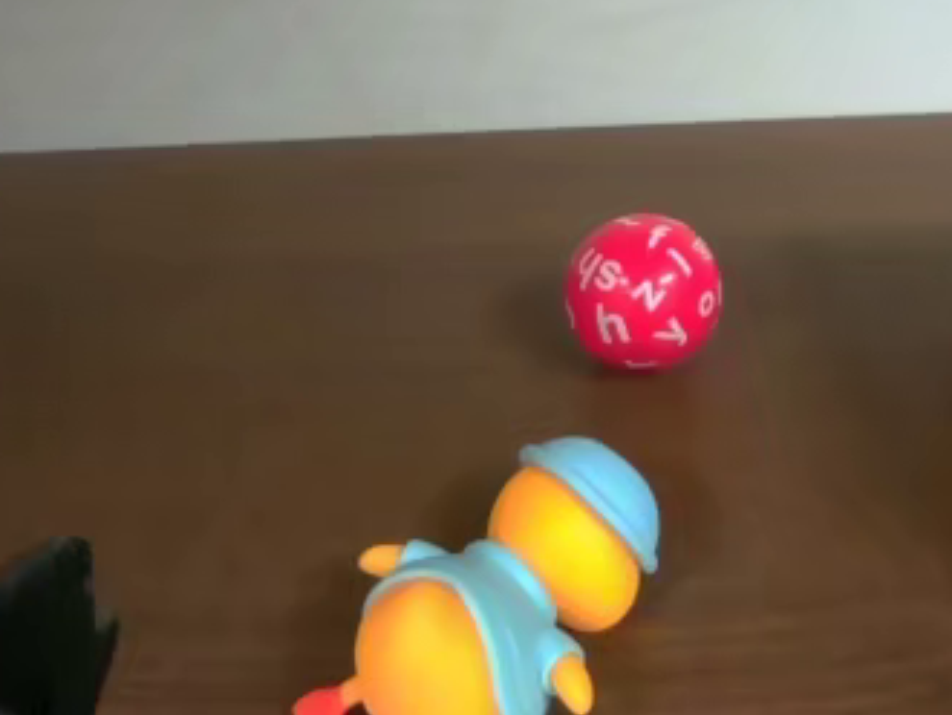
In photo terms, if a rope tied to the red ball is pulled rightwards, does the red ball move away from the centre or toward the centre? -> Away from the centre
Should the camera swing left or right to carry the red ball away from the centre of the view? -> Left
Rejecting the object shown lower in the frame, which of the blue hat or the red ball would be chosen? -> The red ball
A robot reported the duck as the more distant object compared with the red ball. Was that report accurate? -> No
